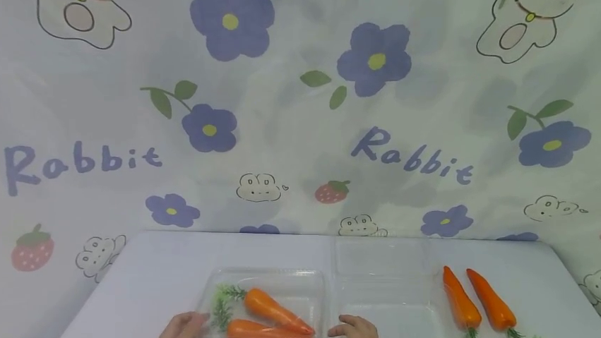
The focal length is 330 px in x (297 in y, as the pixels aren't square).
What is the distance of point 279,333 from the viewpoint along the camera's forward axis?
55.2 cm

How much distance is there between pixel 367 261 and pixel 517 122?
0.421 m

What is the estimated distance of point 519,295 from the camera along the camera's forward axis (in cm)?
59.2

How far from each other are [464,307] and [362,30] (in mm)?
564

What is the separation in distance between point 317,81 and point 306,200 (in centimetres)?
29.4

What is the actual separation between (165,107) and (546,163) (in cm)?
70.8

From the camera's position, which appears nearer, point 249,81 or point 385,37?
point 385,37

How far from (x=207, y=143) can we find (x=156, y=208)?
0.262 meters

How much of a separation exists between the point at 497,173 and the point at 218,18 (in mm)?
575

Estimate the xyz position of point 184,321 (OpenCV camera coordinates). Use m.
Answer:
(-0.183, 0.269, 0.524)

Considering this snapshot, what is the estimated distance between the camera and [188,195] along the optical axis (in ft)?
2.435

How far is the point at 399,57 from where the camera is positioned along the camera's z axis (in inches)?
19.83

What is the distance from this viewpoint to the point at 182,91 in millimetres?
584

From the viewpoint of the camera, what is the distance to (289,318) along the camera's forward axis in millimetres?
571

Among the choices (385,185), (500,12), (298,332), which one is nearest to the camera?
(500,12)

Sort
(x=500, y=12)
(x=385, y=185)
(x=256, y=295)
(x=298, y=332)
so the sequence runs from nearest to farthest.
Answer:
(x=500, y=12), (x=298, y=332), (x=256, y=295), (x=385, y=185)

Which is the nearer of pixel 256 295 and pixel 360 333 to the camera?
pixel 360 333

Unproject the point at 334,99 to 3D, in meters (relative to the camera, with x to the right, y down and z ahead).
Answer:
(0.059, -0.130, 0.564)

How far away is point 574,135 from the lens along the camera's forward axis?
1.758ft

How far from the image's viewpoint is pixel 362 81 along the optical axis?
0.535 metres

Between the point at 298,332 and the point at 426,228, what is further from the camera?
the point at 426,228

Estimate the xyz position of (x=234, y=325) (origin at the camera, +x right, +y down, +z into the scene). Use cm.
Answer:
(-11.4, 30.0, 56.1)

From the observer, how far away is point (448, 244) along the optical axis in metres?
0.747
